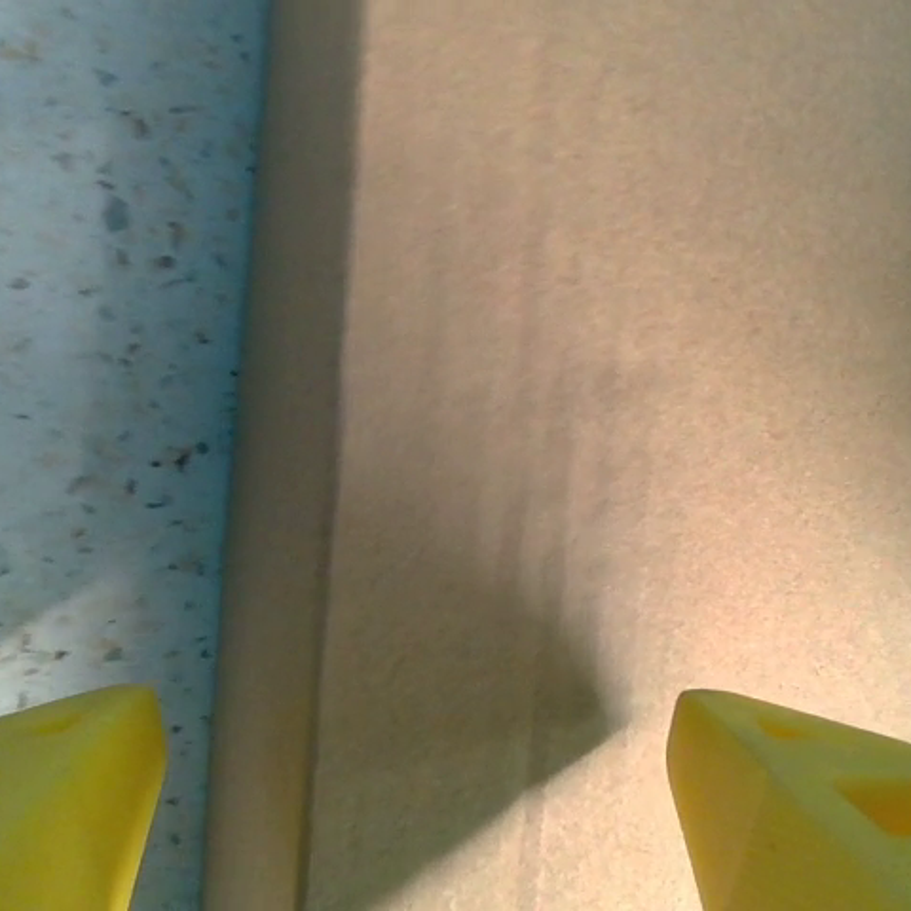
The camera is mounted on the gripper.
end effector lateral offset to the cardboard at column 625, row 418	right: 0.028 m
fingers-to-cardboard at column 625, row 418 vertical offset, gripper frame	up: 0.032 m
the cardboard at column 625, row 418 forward offset from the jaw tips along the gripper's axis	0.024 m
